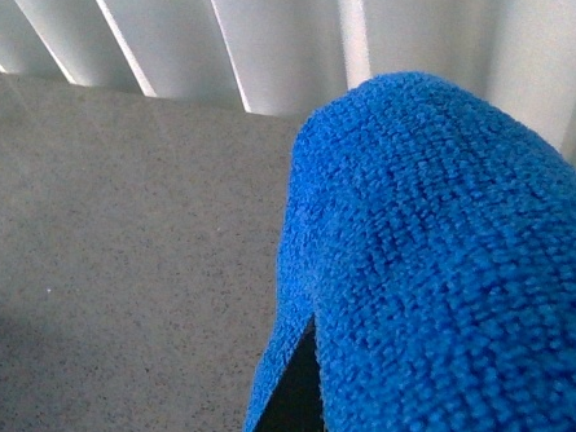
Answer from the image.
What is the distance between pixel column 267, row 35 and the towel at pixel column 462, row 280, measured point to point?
About 53.5 cm apart.
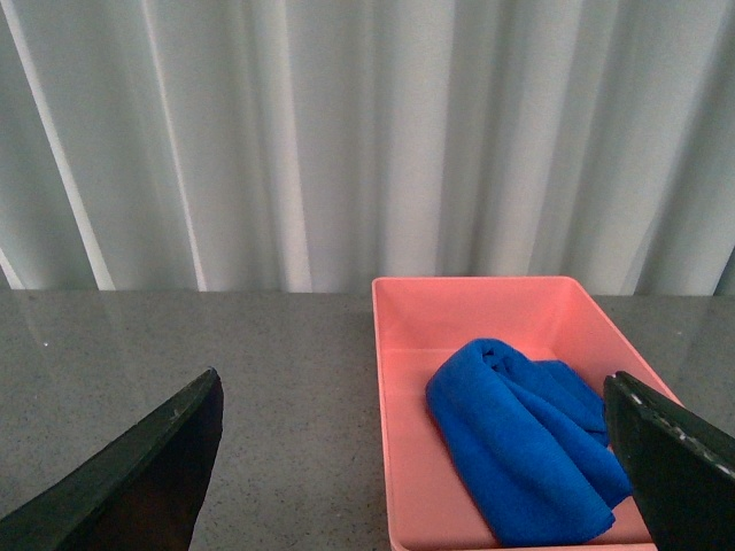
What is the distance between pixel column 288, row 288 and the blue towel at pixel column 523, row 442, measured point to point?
About 45.0 cm apart.
